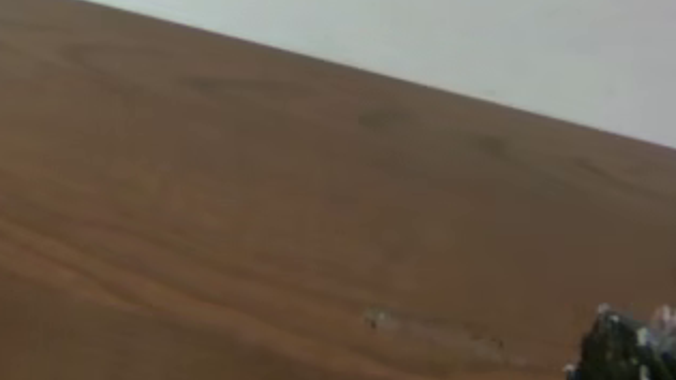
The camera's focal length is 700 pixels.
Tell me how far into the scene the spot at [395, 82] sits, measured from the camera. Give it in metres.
0.618 metres
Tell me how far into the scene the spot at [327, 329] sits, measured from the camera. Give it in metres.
0.355 metres
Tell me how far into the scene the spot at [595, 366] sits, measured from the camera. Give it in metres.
0.101 metres
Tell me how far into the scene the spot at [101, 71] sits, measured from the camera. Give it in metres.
0.510 metres
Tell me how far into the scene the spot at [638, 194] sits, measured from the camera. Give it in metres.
0.553 metres
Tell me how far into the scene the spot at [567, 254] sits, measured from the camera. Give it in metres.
0.465 metres
